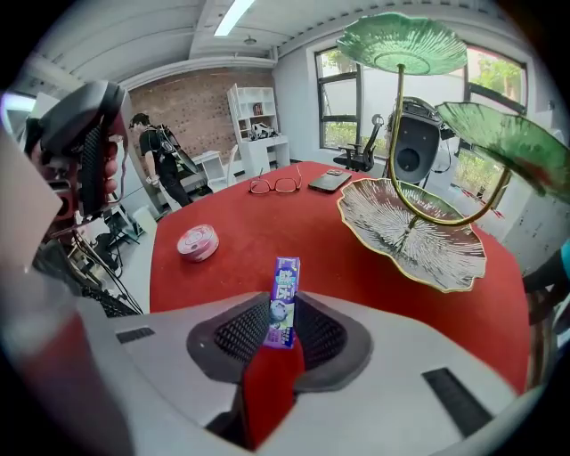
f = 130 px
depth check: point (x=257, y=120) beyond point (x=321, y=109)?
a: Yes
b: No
a
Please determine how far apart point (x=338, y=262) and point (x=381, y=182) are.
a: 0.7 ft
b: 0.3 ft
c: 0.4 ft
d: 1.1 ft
a
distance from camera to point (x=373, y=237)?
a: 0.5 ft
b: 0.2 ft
a
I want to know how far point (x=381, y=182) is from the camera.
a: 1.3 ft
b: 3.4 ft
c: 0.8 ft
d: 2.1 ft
c
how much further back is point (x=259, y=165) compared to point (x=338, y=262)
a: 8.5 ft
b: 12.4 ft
a
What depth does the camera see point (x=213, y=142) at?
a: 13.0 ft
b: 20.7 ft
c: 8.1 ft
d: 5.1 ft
c
